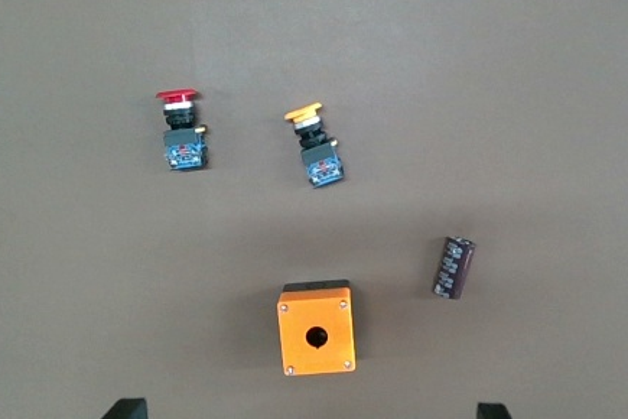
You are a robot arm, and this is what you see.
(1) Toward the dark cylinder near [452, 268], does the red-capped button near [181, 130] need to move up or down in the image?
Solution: down
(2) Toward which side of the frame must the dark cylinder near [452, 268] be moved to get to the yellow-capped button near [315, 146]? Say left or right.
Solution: left
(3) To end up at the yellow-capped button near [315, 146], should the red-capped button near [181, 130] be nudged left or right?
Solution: right
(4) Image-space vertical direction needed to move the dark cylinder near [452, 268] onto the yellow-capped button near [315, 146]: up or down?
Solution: up
